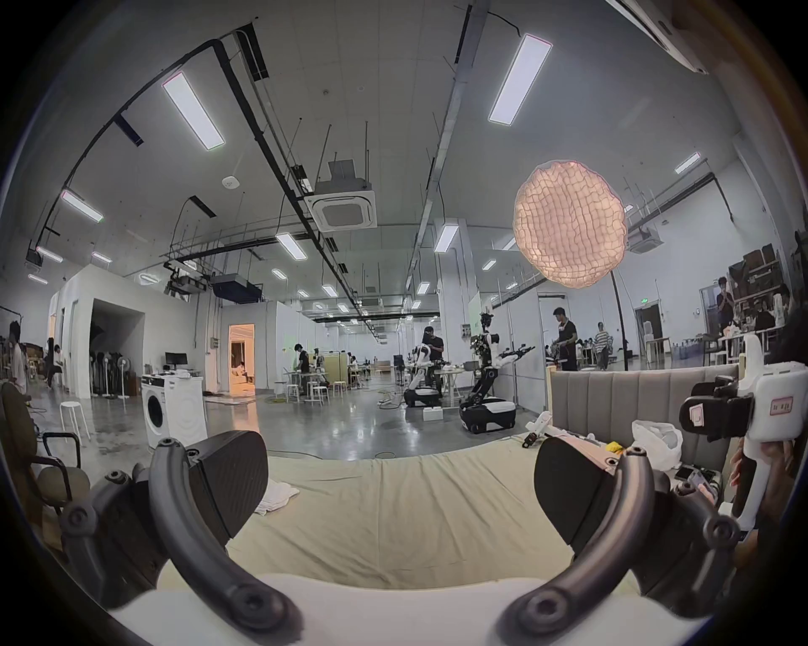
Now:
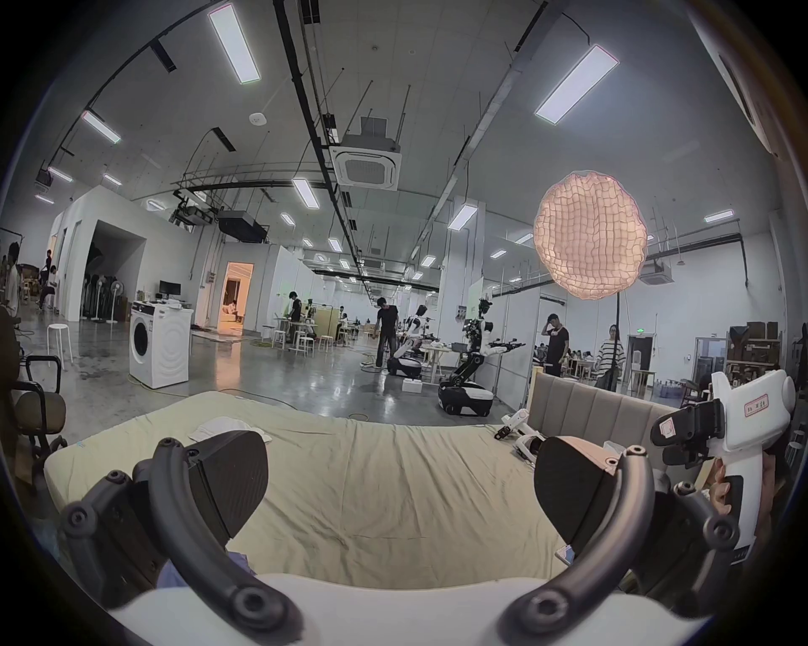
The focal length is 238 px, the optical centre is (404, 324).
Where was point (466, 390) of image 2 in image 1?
[487, 406]
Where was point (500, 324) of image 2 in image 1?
[506, 334]
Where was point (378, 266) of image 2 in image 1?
[376, 303]
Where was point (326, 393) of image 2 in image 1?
[349, 438]
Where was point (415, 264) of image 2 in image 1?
[412, 293]
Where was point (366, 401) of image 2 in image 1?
[390, 438]
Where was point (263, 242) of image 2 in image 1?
[259, 300]
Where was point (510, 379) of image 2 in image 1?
[528, 385]
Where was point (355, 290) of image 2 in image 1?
[358, 331]
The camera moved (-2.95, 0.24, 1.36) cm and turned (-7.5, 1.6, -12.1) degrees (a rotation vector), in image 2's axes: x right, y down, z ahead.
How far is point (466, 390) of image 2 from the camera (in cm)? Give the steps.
Match in image 1: (487, 406)
Lens distortion: small
Corrected for the turn = (487, 406) rotated by (7.5, -1.6, 12.1) degrees = (462, 386)
Disparity in x = 462 - 466 = -4 px, too small to triangulate
Depth by eye ≈ 285.8 cm
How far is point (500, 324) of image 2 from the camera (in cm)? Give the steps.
Match in image 1: (506, 334)
Lens distortion: small
Corrected for the turn = (506, 334) rotated by (7.5, -1.6, 12.1) degrees = (497, 323)
Disparity in x = 497 - 500 = -3 px, too small to triangulate
Depth by eye ≈ 394.5 cm
